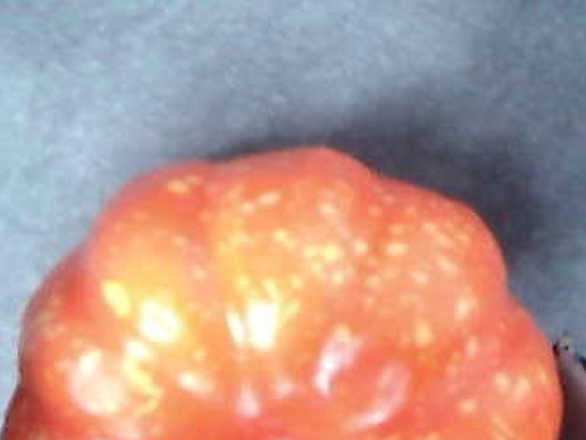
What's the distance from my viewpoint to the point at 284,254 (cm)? 10.2
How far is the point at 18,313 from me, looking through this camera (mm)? 158
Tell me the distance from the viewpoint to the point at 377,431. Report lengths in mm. 102
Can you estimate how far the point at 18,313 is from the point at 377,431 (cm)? 8.6
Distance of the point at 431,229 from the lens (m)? 0.107
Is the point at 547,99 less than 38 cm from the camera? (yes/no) yes
